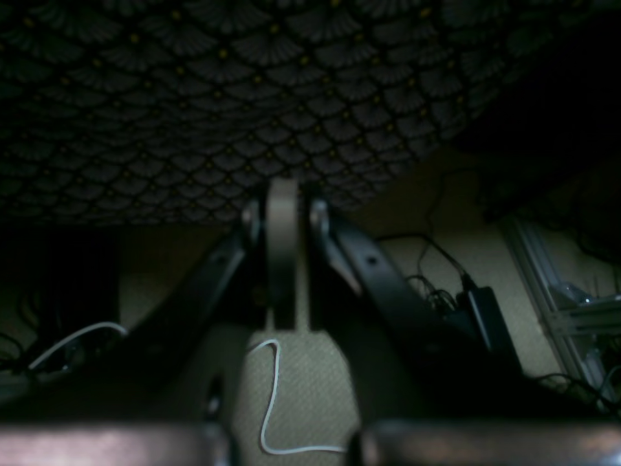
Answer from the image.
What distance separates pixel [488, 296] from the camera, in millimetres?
around 855 mm
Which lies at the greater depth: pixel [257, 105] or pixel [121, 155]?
pixel [121, 155]
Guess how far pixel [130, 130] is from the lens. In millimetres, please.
around 244 mm
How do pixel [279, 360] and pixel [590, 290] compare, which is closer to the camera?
pixel [279, 360]
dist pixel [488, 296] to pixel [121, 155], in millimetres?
around 836 mm
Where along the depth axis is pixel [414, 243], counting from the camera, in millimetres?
around 923 mm
